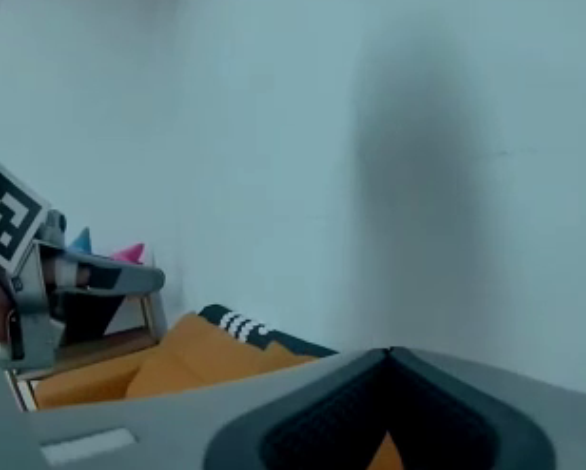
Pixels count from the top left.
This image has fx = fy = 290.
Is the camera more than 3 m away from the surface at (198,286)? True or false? false
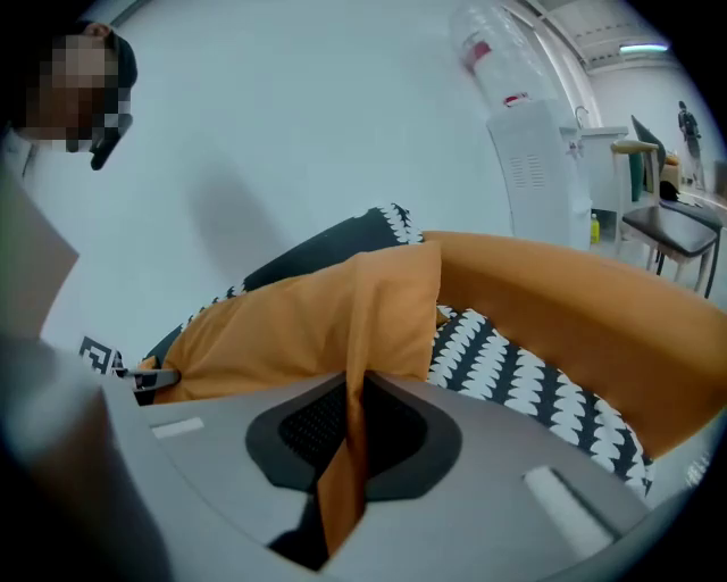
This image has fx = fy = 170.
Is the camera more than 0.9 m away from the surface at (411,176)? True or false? false
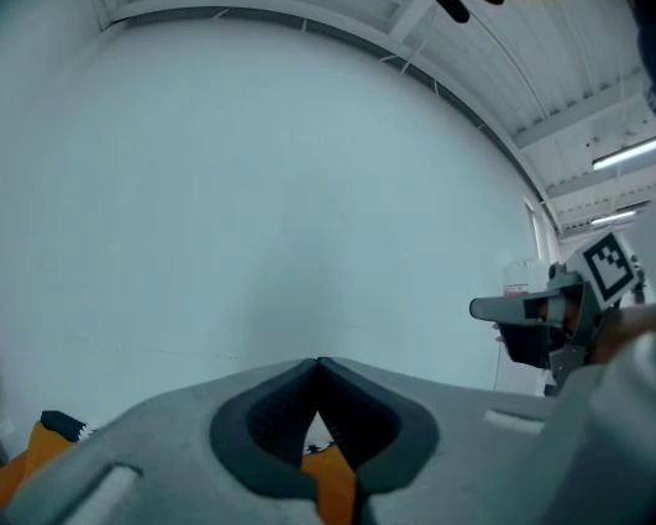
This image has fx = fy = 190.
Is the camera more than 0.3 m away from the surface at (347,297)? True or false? true
